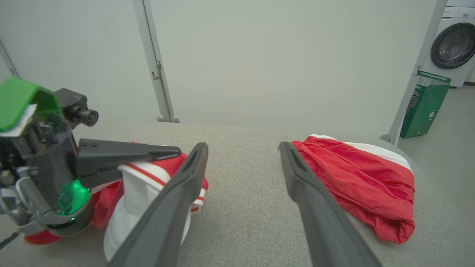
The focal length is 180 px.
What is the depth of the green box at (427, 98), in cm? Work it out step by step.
Actual size ≈ 38.6 cm
Edges: (417, 136), (434, 74)
Apparent size = √((434 - 417)² + (136 - 74)²) = 64 px
Distance = focal length × actual size / apparent size = 180 × 38.6 / 64 = 108.6 cm
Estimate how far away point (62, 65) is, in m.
0.837
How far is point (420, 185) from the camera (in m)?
0.297
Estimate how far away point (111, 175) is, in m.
0.151
